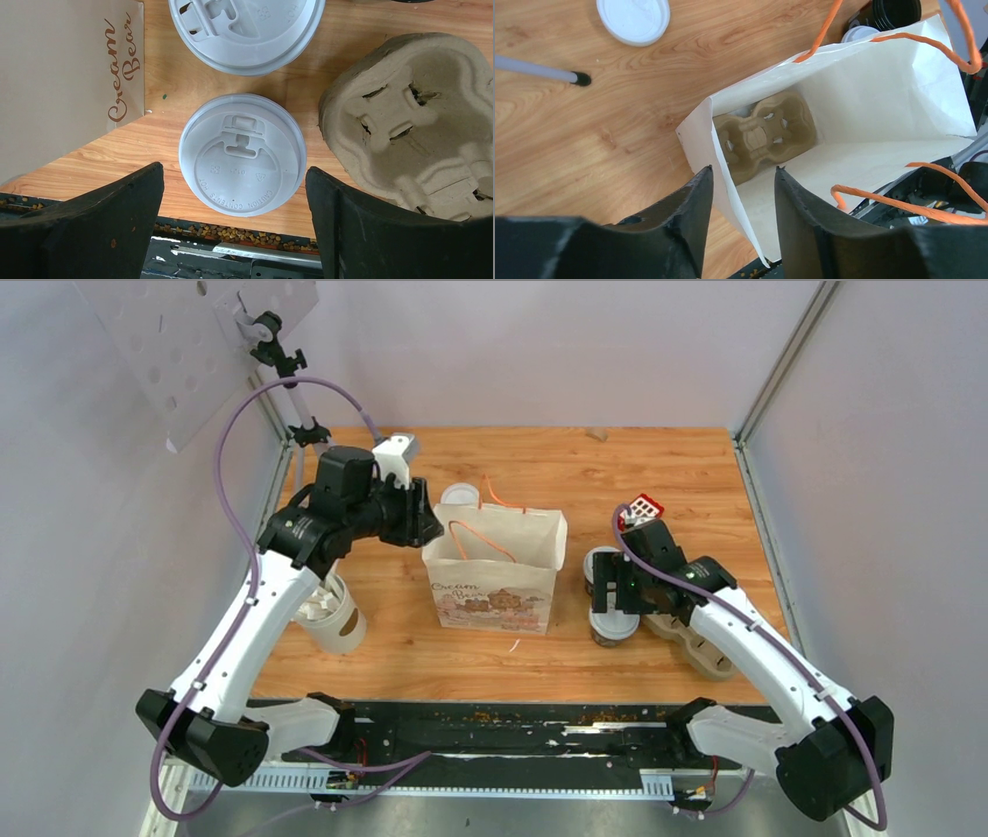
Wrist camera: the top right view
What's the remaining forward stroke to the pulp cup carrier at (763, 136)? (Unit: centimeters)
18.9cm
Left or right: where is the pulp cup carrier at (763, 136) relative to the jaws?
right
